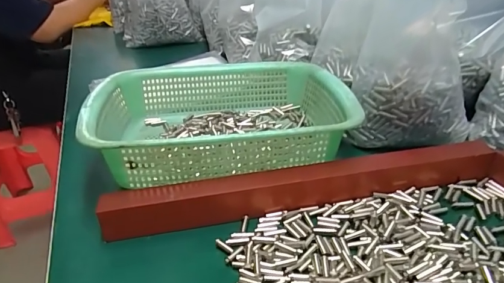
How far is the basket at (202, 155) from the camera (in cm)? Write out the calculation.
Opposite edges: (75, 138), (356, 98)
Real size ≈ 35.0 cm
Apparent size = √((356 − 75)² + (138 − 98)²) = 284 px
Focal length ≈ 370 px
Depth = focal length × real size / apparent size = 370 × 35.0 / 284 = 45.6 cm
